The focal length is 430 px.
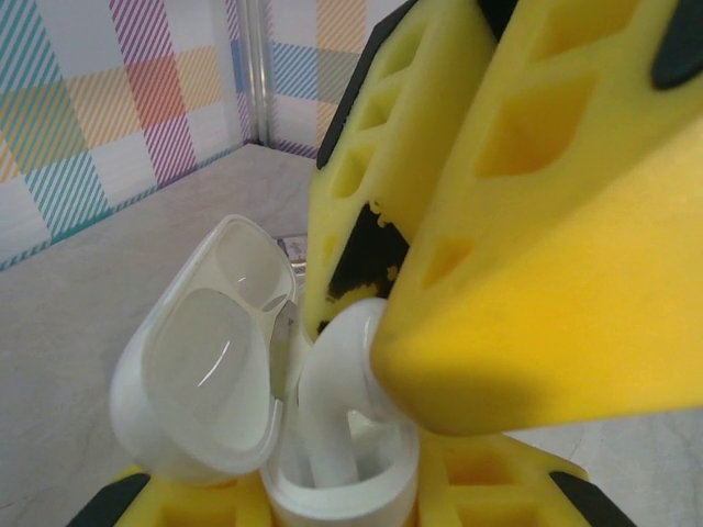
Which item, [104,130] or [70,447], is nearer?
[70,447]

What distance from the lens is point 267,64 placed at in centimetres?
77.1

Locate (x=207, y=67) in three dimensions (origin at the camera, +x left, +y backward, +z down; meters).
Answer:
(0.227, -0.703, -0.324)

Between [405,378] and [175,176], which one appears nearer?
[405,378]

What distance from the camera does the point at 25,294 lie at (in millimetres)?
450

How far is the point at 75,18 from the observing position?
1.651 feet

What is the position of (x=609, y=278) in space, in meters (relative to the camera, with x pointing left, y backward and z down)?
(-0.020, -0.033, 0.001)

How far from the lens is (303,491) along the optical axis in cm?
6.2

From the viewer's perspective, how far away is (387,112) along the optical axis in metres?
0.074

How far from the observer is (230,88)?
2.505 feet

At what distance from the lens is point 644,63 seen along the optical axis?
34 millimetres

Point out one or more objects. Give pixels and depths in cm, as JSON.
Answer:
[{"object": "white charging case", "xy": [330, 494], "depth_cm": 6.0}, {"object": "earbud", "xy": [341, 357], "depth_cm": 5.5}]

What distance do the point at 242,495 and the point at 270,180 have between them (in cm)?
64.6

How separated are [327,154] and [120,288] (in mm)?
452

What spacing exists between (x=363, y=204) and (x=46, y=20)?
0.598 metres

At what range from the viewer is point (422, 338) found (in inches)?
1.60

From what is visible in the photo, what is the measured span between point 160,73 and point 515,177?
706mm

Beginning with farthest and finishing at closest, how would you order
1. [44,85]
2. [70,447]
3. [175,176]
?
[175,176]
[44,85]
[70,447]
